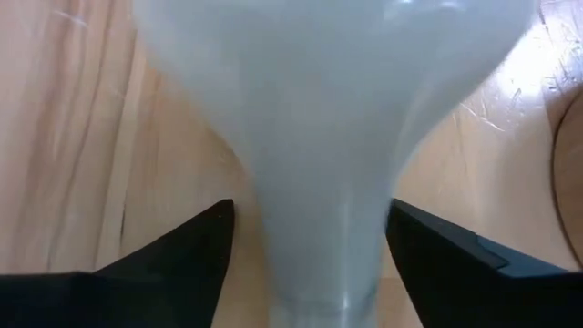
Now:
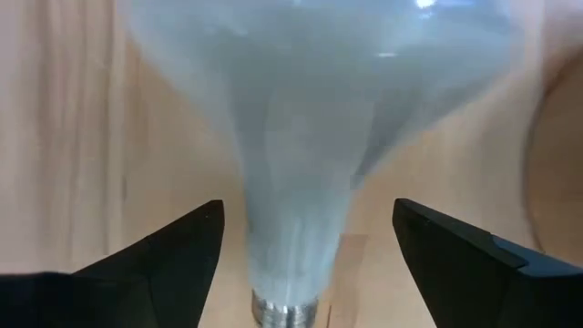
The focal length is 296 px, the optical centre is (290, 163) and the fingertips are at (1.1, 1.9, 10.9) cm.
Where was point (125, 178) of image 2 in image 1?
[125, 210]
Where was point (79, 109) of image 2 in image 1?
[84, 137]
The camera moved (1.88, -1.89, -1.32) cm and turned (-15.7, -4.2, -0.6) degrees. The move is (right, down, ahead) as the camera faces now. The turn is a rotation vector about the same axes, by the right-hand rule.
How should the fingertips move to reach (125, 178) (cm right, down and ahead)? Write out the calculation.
Match in image 1: (125, 210)
Lens distortion: small
Without the rotation = (125, 210) rotated by (15.7, 4.2, 0.6) degrees = (153, 127)
Disparity in y = 127 − 178 = -51 px
Pixels from centre = 127 − 163 = -36 px
Depth = (focal length × move down − pixels from centre × move ahead) / disparity = (296 × (-1.89) − (-36) × (-1.32)) / (-51) = (-559.44 − 47.52) / (-51) = -606.96 / (-51) = 11.9 cm
Right of the camera = (x − centre x) × depth / focal length = (125 − 290) × 11.9 / 296 = -6.6 cm
Down from the camera = (y − centre y) × depth / focal length = (178 − 163) × 11.9 / 296 = 0.6 cm
From the fingertips = (right, down, depth) − fingertips = (-6.6, 0.6, 11.9) − (1.1, 1.9, 10.9) = (-7.7, -1.3, 1.0) cm
Is that point where the fingertips would close? no
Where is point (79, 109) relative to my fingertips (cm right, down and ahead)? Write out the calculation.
Match in image 1: (84, 137)
Lens distortion: small
Without the rotation = (84, 137) rotated by (15.7, 4.2, 0.6) degrees = (104, 52)
Disparity in y = 52 − 109 = -57 px
Pixels from centre = 52 − 163 = -111 px
Depth = (focal length × move down − pixels from centre × move ahead) / disparity = (296 × (-1.89) − (-111) × (-1.32)) / (-57) = (-559.44 − 146.52) / (-57) = -705.96 / (-57) = 12.4 cm
Right of the camera ≈ -9.0 cm
Down from the camera ≈ -2.3 cm
From the fingertips = (right, down, depth) − fingertips = (-9.0, -2.3, 12.4) − (1.1, 1.9, 10.9) = (-10.1, -4.2, 1.5) cm
Is that point where the fingertips would close? no
